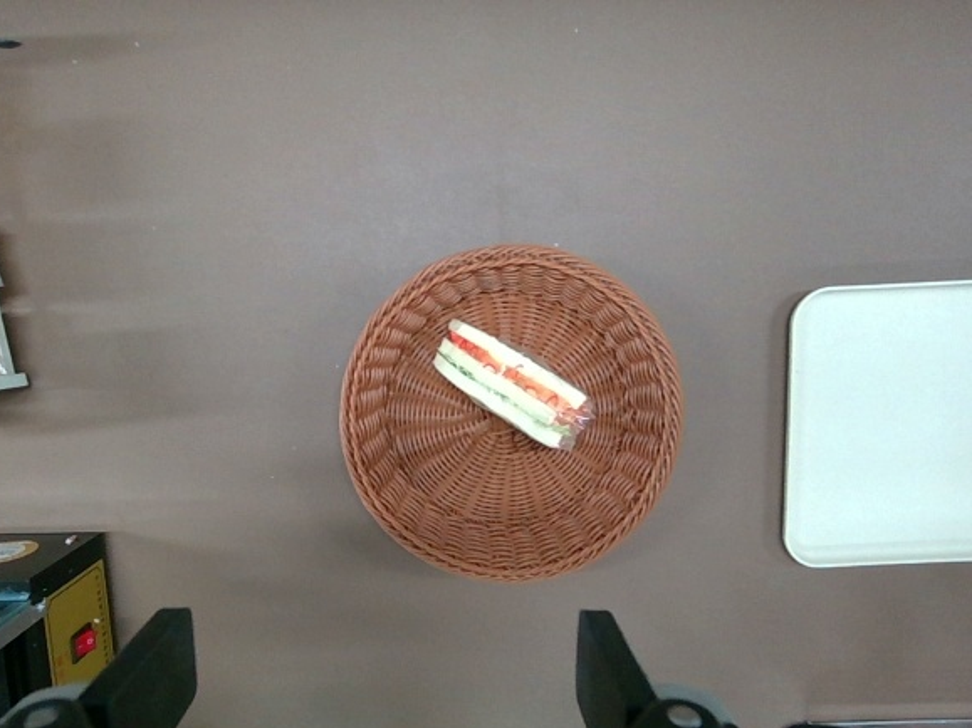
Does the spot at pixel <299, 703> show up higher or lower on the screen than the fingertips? lower
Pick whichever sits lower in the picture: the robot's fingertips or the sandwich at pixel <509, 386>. the robot's fingertips
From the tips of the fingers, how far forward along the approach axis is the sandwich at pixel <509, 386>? ~14.0 inches
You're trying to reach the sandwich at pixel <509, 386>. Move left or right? right
